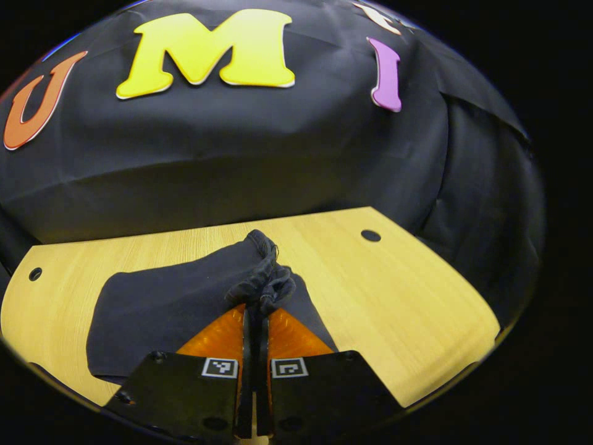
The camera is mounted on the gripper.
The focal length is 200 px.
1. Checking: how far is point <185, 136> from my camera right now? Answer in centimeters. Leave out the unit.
27.6
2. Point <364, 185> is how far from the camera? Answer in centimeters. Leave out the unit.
53.5
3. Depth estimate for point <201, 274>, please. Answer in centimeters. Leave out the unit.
24.3
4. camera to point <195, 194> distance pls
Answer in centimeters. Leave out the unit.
35.3
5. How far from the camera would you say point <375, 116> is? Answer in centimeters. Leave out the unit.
40.8
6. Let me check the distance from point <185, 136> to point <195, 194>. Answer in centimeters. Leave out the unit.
13.5
